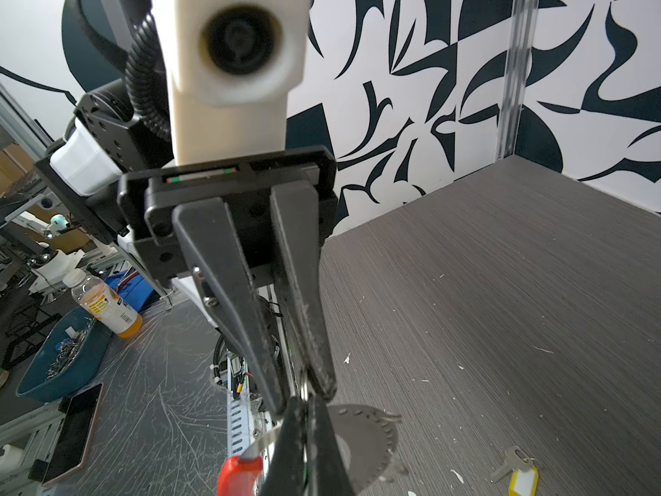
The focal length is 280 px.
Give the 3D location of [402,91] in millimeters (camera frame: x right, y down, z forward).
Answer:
(165, -345, 677)

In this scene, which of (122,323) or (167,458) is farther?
(122,323)

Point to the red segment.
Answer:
(237, 472)

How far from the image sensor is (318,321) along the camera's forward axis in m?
0.107

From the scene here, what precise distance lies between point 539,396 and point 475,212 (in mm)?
390

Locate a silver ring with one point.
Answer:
(304, 387)

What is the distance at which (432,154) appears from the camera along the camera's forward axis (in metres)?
0.795

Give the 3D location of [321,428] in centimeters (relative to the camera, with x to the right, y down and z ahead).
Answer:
(-0.3, 4.6, 7.6)

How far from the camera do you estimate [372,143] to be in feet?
2.375

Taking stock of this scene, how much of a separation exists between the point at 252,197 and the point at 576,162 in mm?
830

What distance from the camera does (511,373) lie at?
42.7 centimetres

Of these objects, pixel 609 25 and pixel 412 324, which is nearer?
pixel 412 324

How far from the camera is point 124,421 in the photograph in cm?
50.7

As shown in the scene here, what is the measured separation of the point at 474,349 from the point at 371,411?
431 millimetres

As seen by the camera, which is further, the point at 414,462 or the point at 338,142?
the point at 338,142

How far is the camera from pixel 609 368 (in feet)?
1.333

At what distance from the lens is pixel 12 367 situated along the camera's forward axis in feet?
6.077

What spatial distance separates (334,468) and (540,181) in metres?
0.822

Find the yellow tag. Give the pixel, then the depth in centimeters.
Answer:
(523,480), 34.3 centimeters

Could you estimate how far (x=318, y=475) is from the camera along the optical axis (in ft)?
0.205
